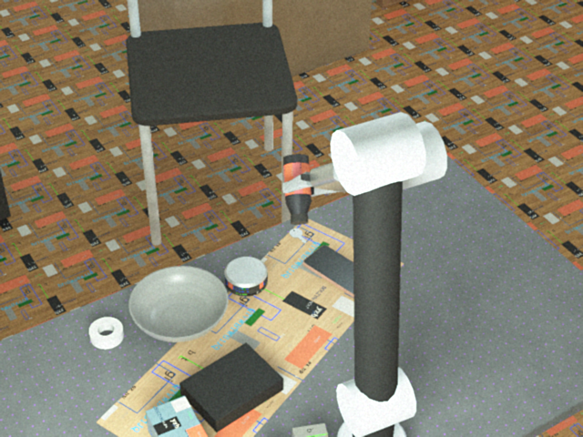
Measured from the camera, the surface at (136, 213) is 3.2m away.
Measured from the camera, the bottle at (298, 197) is 1.8m away.
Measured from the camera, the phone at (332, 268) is 2.2m away.
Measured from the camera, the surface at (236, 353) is 2.0m away.
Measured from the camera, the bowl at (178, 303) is 2.1m away.
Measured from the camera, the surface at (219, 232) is 3.1m away.
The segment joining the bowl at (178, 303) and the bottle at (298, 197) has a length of 0.4m.
